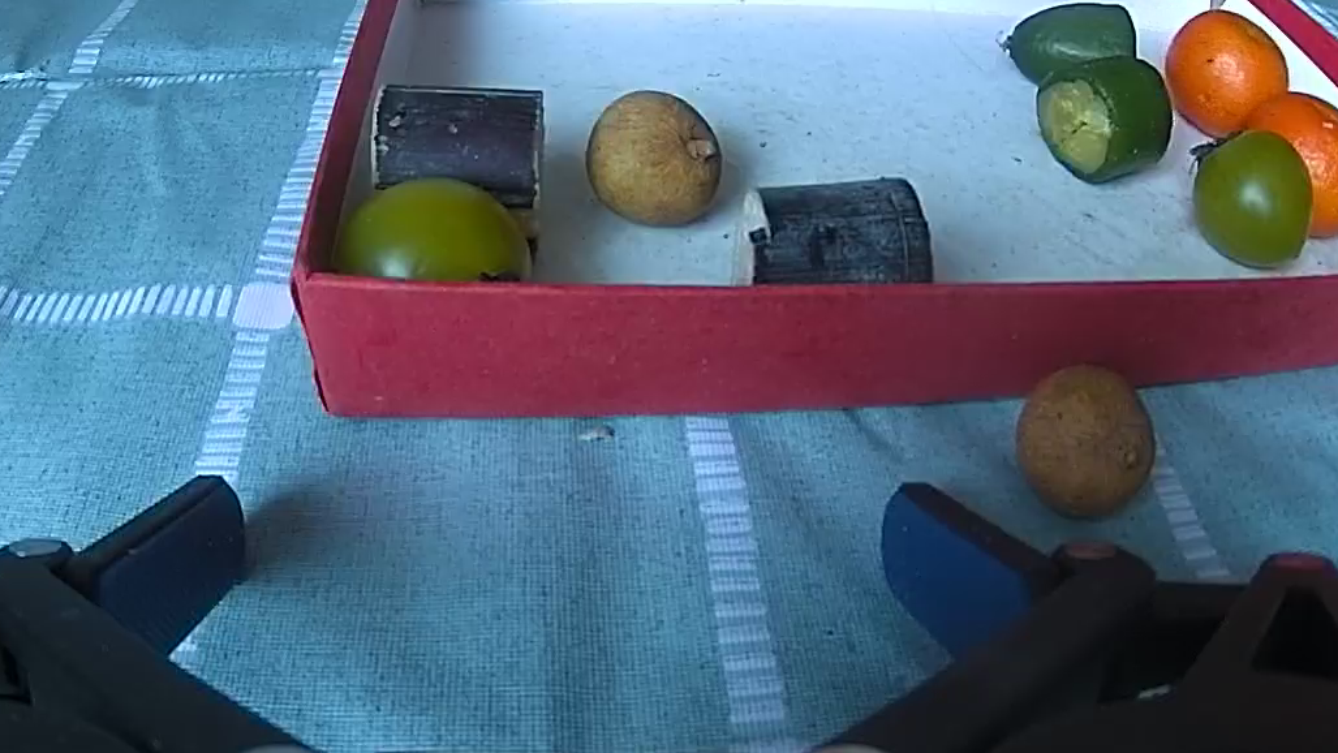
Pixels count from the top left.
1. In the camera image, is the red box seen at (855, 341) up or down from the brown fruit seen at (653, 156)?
Down.
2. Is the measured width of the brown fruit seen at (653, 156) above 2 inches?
No.
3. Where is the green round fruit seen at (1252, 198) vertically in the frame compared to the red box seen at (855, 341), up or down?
Up.
